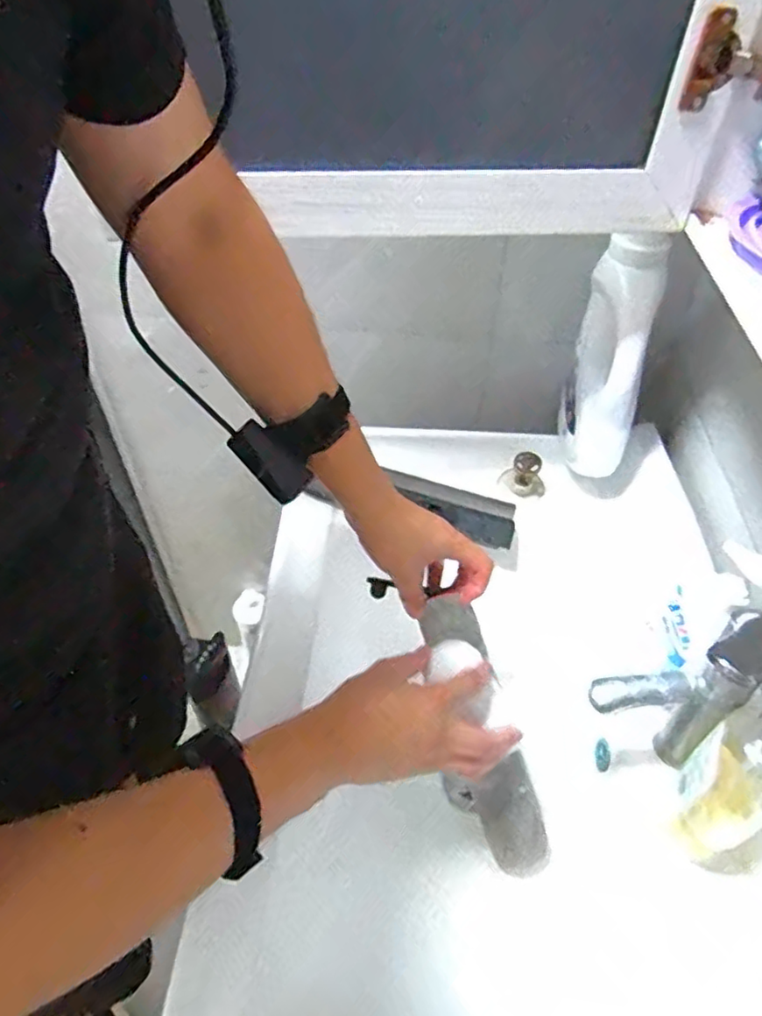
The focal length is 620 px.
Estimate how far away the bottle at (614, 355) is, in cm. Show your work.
Opposite edges: (641, 232), (582, 477)
Real size ≈ 28.7 cm
Size in the image = √((641 - 582)² + (477 - 232)²) = 252 px
Depth = focal length · real size / size in the image = 620 · 28.7 / 252 = 70.6 cm
